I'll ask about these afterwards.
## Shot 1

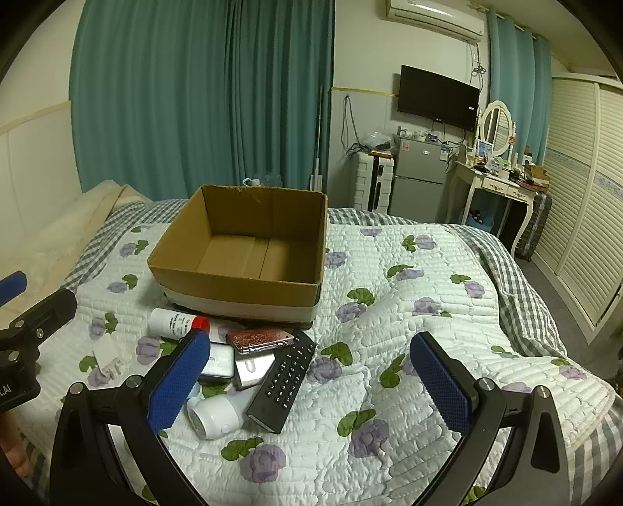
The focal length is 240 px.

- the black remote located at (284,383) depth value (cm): 22.6
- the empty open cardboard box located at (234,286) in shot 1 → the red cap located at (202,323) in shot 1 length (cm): 5.9
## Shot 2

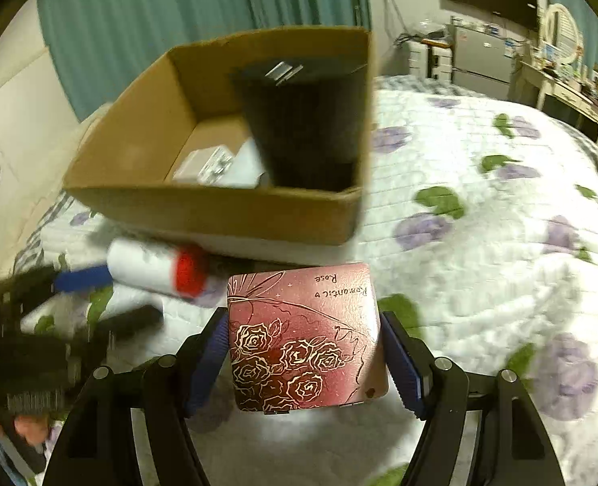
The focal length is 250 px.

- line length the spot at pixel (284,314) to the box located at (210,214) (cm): 5.5
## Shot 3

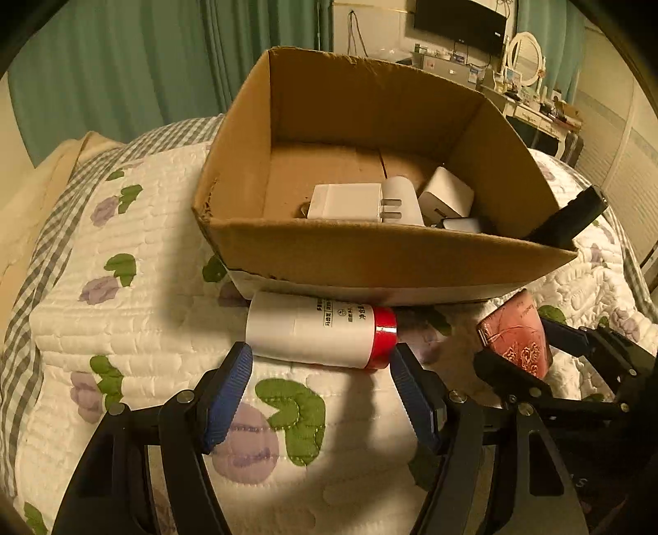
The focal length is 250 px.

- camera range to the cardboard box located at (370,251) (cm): 8.4
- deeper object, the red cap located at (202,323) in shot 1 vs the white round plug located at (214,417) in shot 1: red cap
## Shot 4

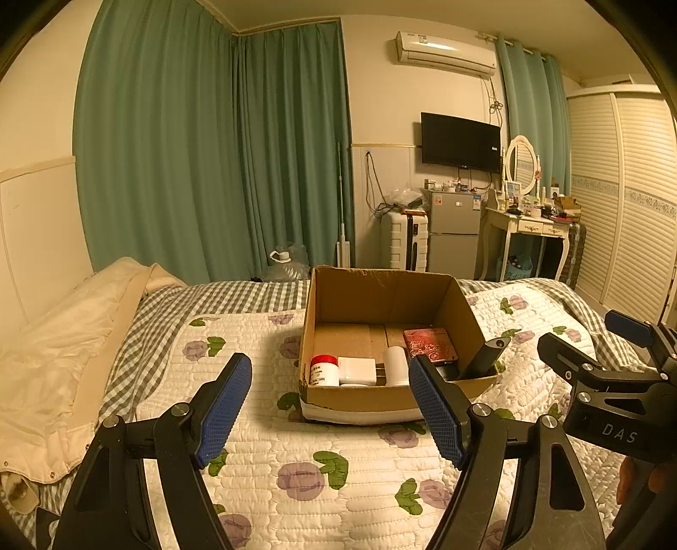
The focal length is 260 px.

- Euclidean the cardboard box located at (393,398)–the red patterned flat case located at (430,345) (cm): 13.5
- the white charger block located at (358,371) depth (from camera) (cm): 31.4
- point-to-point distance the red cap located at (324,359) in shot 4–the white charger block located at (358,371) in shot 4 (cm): 4.8
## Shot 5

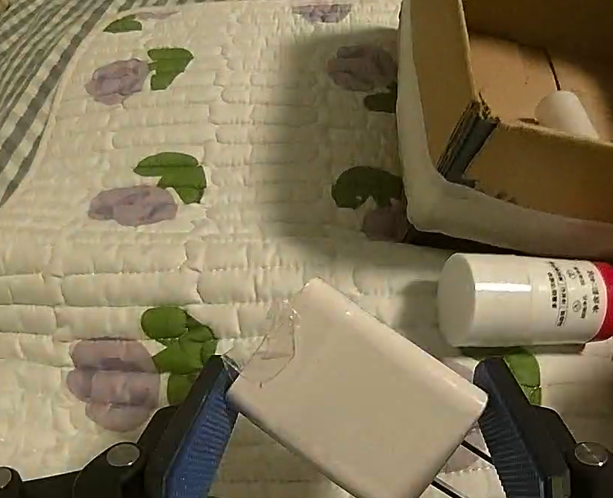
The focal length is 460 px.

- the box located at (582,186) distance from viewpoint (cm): 14.3
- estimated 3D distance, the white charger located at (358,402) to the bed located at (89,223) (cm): 16.4
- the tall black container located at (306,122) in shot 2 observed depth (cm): 6.5
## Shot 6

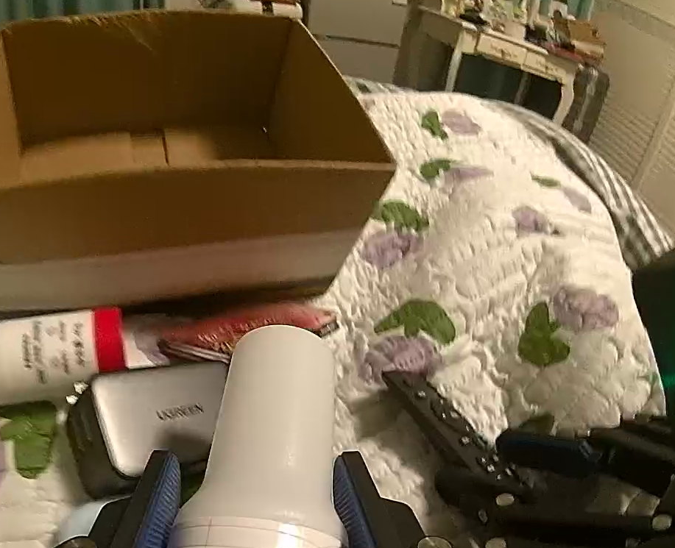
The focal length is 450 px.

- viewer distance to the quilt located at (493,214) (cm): 30.3
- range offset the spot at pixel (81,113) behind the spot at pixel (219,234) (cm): 9.0
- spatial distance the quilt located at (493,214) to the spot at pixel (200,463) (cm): 25.0
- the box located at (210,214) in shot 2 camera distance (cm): 10.8
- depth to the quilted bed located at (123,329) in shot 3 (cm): 12.5
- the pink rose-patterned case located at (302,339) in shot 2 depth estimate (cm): 9.1
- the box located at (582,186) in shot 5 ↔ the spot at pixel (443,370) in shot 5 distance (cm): 10.1
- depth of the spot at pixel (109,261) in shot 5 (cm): 18.2
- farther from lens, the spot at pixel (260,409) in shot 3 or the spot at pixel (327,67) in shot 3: spot at pixel (327,67) in shot 3
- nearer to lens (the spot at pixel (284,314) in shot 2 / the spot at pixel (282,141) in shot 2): spot at pixel (282,141) in shot 2
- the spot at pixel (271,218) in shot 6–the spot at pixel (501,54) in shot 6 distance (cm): 185.3
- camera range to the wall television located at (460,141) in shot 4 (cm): 156.4
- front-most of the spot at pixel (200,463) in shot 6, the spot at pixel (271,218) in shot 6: spot at pixel (200,463) in shot 6
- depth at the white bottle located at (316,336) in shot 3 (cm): 11.1
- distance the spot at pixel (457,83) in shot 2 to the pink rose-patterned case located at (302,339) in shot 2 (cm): 158.8
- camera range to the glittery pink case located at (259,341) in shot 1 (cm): 25.8
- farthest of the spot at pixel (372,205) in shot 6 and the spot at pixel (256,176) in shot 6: spot at pixel (372,205) in shot 6
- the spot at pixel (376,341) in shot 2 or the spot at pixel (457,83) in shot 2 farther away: spot at pixel (457,83) in shot 2
